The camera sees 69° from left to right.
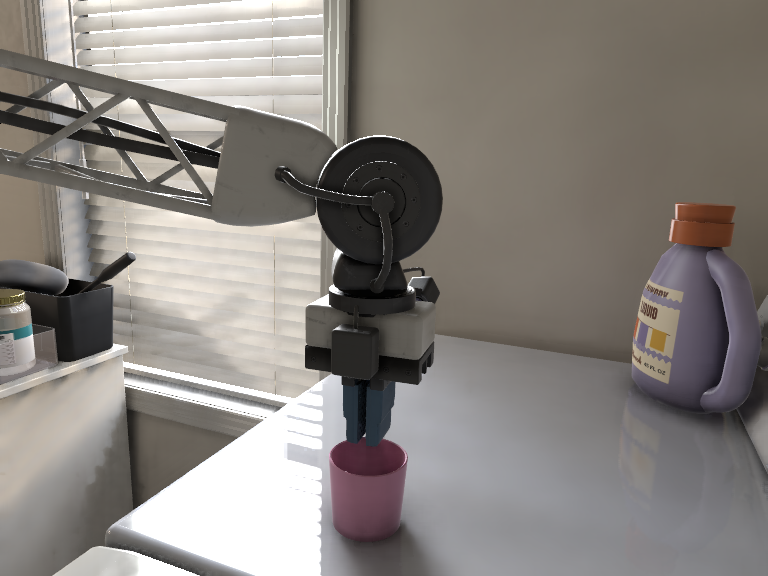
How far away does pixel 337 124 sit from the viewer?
1100mm

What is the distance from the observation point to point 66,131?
36.6 cm

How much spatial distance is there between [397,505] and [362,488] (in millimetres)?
41

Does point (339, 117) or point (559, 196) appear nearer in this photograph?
point (559, 196)

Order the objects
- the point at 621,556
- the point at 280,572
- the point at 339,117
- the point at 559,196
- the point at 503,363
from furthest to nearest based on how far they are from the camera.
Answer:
1. the point at 339,117
2. the point at 559,196
3. the point at 503,363
4. the point at 621,556
5. the point at 280,572

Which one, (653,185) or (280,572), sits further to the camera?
(653,185)

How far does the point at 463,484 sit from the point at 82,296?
1084 mm

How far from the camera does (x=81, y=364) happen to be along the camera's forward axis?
1307 mm

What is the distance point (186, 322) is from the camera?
1467 millimetres

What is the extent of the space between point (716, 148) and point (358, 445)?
0.749 m

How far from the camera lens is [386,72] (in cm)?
106.1

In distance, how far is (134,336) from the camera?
1532 mm

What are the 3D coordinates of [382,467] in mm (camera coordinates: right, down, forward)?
(-1, 165, 517)

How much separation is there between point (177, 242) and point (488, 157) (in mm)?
820

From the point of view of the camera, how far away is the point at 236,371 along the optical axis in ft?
4.648

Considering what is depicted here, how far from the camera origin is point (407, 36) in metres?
1.033

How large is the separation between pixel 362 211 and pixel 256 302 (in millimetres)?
1030

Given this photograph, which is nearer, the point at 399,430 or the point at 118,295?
the point at 399,430

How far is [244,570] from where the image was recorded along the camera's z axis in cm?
43.1

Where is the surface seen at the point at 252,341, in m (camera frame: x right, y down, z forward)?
(-0.324, 0.132, 1.384)

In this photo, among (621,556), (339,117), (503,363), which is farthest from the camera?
(339,117)

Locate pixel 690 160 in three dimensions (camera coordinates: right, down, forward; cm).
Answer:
(48.9, -20.4, 89.7)

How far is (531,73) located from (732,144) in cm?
33.5
